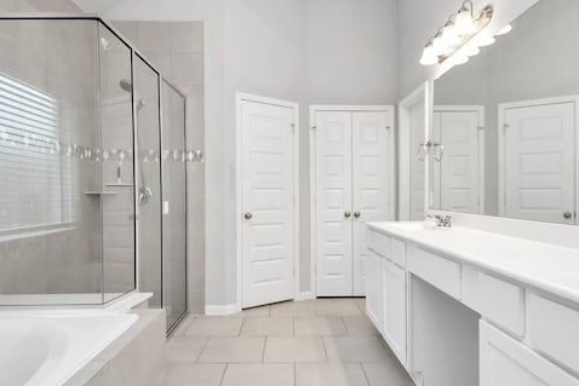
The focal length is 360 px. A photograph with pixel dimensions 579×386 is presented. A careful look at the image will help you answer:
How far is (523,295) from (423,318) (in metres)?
0.99

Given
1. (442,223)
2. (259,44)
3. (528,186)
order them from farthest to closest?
1. (259,44)
2. (442,223)
3. (528,186)

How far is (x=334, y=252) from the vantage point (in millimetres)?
3731

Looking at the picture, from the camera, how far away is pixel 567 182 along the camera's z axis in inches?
55.2

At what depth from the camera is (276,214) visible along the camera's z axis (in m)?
3.50

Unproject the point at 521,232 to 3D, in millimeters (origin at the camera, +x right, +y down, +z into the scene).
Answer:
(1103, 191, 1674)

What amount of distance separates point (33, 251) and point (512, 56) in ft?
8.95

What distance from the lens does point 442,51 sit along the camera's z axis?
97.6 inches

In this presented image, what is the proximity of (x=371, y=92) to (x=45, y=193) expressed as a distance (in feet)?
9.89

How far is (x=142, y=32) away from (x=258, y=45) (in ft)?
3.45

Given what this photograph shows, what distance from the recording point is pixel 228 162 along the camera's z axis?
328cm

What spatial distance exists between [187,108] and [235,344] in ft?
6.76

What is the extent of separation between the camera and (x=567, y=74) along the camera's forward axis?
1.39 metres

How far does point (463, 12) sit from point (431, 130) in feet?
2.67

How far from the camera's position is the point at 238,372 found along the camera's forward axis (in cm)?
212

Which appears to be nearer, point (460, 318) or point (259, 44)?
point (460, 318)

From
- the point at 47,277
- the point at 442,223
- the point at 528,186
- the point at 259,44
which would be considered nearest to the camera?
the point at 528,186

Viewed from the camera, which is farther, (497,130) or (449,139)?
(449,139)

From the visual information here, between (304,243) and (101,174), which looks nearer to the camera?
(101,174)

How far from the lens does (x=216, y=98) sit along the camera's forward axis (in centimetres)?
328

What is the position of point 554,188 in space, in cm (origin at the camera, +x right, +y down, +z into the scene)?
(111, -2, 148)

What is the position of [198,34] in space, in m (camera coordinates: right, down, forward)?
(-0.82, -1.43, 3.29)

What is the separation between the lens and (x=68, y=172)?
206cm
